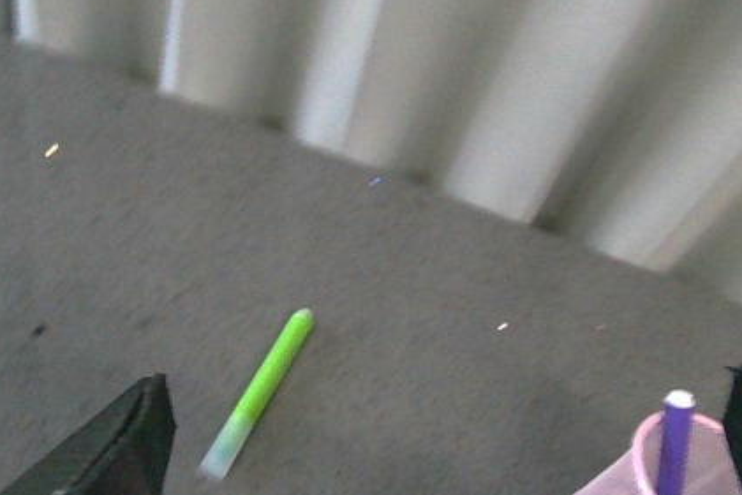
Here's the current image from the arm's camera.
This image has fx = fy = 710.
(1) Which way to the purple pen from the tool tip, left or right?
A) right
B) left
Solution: A
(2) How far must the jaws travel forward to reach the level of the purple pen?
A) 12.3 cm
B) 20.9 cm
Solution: B
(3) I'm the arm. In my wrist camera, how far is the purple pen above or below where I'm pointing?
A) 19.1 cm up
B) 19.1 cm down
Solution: B
